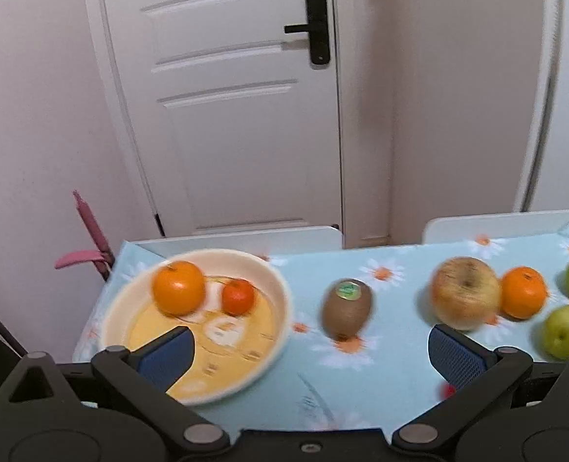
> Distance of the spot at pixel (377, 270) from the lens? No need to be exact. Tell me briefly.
Looks like 409 millimetres.
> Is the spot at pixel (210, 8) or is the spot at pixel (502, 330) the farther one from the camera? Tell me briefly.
Probably the spot at pixel (210, 8).
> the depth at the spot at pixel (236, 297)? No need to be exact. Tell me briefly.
Around 362 millimetres.
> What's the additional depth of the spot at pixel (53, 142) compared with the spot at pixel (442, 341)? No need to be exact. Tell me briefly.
The gap is 754 millimetres.
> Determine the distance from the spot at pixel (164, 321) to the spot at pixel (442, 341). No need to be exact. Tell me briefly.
Looks like 323 millimetres.
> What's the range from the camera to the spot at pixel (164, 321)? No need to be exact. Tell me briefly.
Maybe 374 millimetres.
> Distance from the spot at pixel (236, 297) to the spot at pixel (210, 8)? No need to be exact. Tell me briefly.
That's roughly 1031 millimetres.
